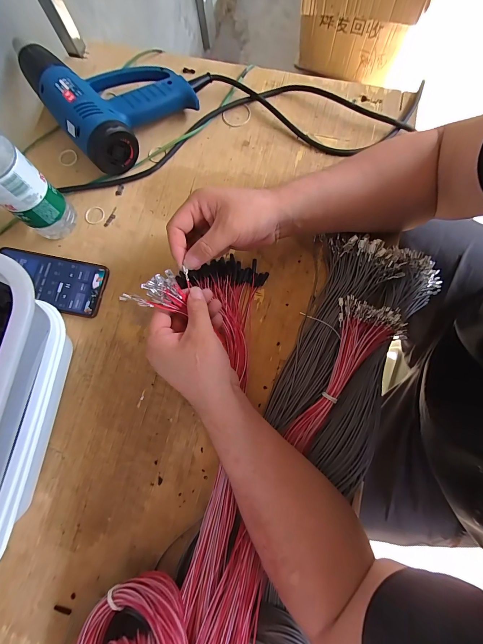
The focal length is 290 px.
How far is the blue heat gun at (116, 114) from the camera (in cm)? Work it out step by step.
Edge pixels: (25, 45), (132, 168)
True size ≈ 24.6 cm
Size in the image = √((132 - 25)² + (168 - 45)²) = 163 px
Distance = focal length · true size / size in the image = 290 · 24.6 / 163 = 43.8 cm
